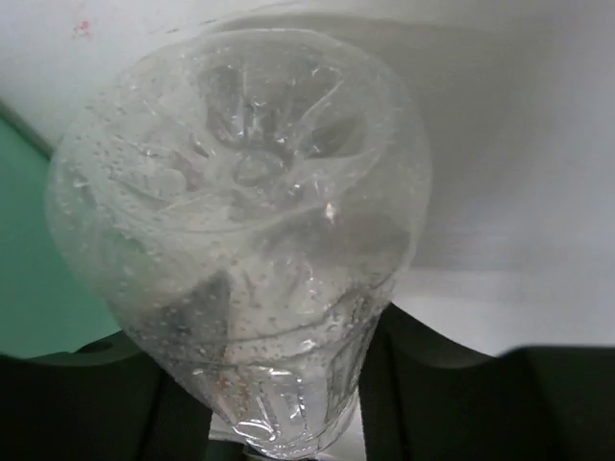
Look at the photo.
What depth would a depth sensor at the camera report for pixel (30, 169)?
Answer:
5.2 inches
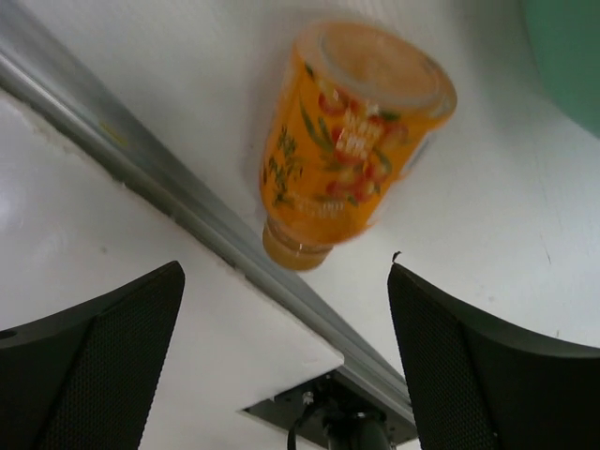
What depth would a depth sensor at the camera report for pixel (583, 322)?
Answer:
12.8 inches
